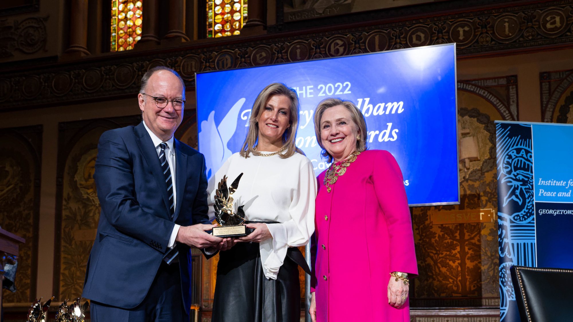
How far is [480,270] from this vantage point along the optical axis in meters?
5.02

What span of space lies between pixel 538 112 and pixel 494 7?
1.00m

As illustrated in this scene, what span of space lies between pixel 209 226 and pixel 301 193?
0.48 meters

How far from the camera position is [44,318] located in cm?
414

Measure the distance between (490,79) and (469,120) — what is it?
40cm

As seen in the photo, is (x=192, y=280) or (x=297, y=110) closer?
(x=297, y=110)

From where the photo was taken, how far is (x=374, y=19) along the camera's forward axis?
5.59 metres

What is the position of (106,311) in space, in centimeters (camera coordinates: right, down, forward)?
(-69, 57, 229)

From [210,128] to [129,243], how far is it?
2480mm

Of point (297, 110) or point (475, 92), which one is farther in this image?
point (475, 92)

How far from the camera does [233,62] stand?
19.9 feet

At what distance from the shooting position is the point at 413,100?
4375 mm

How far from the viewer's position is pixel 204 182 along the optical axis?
2.71 meters

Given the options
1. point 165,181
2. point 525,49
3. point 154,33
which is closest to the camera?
point 165,181

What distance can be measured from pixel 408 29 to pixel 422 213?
1673mm

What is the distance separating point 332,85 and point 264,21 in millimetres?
1842

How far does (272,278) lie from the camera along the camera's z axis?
2490 mm

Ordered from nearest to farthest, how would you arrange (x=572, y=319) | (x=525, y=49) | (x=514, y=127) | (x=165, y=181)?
(x=572, y=319) < (x=165, y=181) < (x=514, y=127) < (x=525, y=49)

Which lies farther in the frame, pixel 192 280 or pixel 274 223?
pixel 192 280

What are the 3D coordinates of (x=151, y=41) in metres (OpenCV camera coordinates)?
(-1.45, -1.29, 6.48)

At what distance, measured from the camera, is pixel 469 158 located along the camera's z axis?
520cm

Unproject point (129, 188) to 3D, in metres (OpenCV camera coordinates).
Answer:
(-0.63, 0.11, 2.40)

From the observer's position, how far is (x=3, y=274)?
3.30 metres
